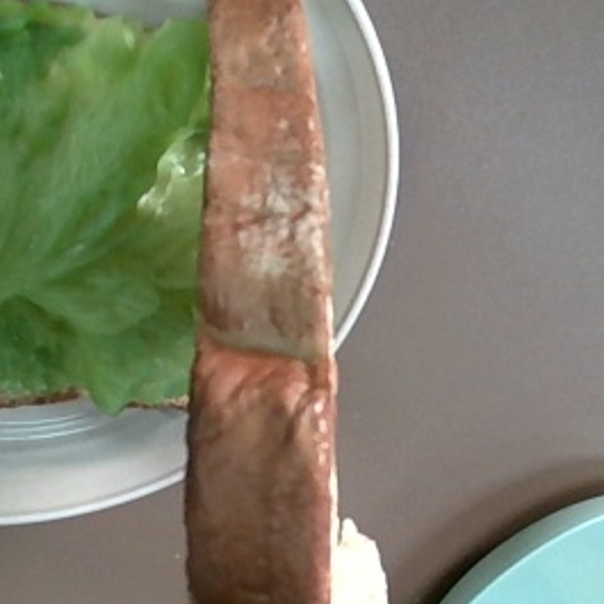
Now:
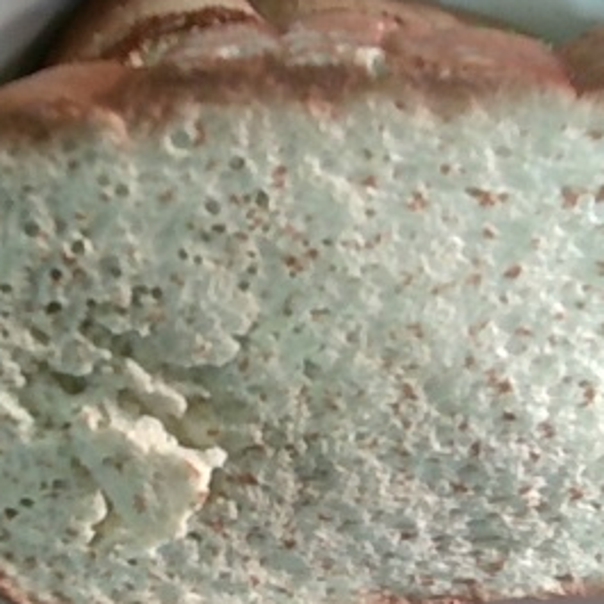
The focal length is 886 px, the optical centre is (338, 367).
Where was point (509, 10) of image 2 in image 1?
[88, 1]
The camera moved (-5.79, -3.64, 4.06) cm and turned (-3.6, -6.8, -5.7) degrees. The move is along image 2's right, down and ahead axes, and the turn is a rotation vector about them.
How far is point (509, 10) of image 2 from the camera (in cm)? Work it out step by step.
Same point in image 1: (88, 1)
Lens distortion: small
Corrected for the turn = (88, 1) rotated by (3.6, 6.8, 5.7) degrees = (233, -74)
Disparity in x = 233 − 509 = -276 px
Pixels from centre = 233 − 338 = -105 px
Depth = (focal length × move right − pixels from centre × move ahead) / disparity = (886 × (-5.79) − (-105) × 4.06) / (-276) = (-5129.94 − (-426.3)) / (-276) = -4703.64 / (-276) = 17.0 cm
